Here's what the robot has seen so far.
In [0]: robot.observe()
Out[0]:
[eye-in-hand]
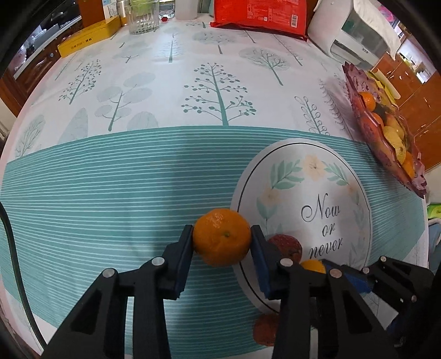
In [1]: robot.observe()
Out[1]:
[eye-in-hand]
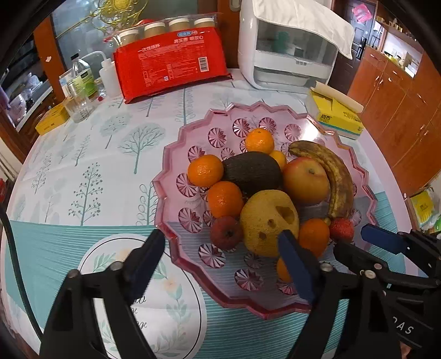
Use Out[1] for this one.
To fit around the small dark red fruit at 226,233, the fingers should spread 1.3 in.
